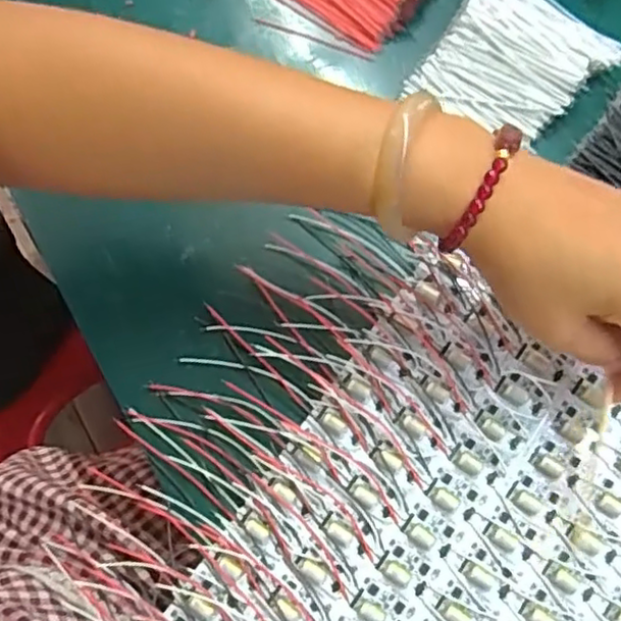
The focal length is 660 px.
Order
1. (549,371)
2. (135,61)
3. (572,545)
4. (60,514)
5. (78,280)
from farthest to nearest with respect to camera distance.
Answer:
(60,514), (78,280), (549,371), (572,545), (135,61)

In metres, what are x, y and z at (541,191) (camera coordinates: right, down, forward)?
(0.094, -0.047, 0.270)

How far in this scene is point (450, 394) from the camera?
347 mm

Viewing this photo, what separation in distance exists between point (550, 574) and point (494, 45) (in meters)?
0.306

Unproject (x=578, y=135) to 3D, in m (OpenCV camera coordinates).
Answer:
(0.157, -0.100, 0.392)

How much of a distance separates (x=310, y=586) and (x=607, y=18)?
15.23 inches

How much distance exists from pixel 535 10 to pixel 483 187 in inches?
8.65

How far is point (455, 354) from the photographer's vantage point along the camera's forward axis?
0.354 meters

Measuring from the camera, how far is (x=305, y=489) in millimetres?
334

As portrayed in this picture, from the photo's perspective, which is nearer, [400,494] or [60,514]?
[400,494]

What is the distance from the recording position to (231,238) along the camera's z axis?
15.52 inches

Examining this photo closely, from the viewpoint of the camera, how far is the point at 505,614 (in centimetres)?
30.2

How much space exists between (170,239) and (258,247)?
0.052 meters

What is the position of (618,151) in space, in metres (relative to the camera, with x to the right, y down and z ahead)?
(0.178, -0.090, 0.384)

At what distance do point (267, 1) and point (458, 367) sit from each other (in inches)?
10.91

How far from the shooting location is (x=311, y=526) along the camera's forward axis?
32.8cm

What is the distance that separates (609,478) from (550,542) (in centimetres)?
4.6

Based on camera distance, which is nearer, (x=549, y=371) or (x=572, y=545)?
(x=572, y=545)

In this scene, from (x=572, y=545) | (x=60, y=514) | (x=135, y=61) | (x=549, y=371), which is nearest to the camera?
(x=135, y=61)

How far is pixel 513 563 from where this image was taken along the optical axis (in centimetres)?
31.1

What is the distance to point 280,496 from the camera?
334mm

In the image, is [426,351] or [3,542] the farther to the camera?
[3,542]

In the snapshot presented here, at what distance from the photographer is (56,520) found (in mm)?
447
